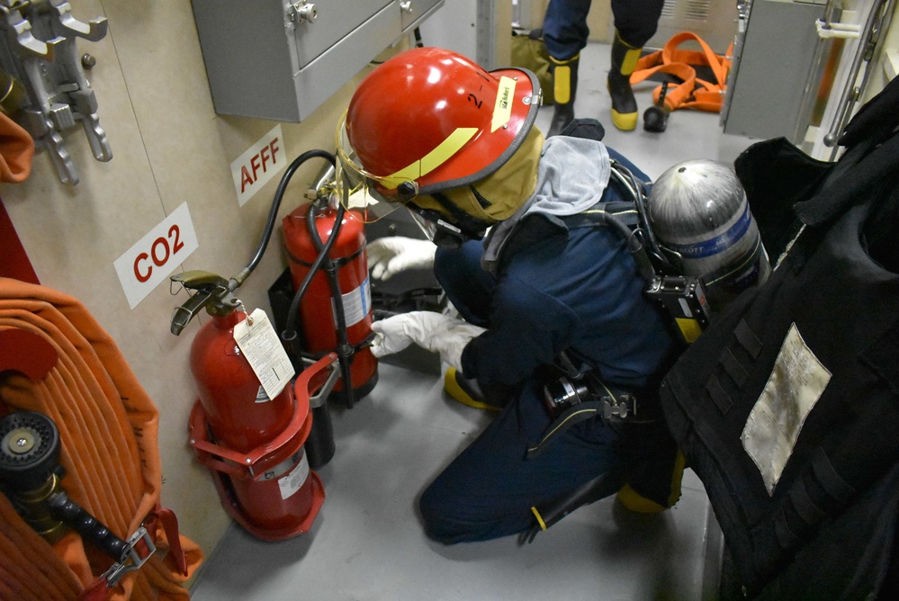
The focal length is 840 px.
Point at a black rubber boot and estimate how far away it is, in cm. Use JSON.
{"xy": [623, 84], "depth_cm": 276.4}
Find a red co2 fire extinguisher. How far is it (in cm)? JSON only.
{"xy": [284, 415], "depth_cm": 136.4}
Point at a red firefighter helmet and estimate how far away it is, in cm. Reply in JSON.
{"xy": [437, 120], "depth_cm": 121.9}
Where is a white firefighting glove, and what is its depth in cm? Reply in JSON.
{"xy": [425, 335], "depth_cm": 163.0}
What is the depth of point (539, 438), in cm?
149.7
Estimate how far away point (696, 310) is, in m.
1.26
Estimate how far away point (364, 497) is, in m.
1.63
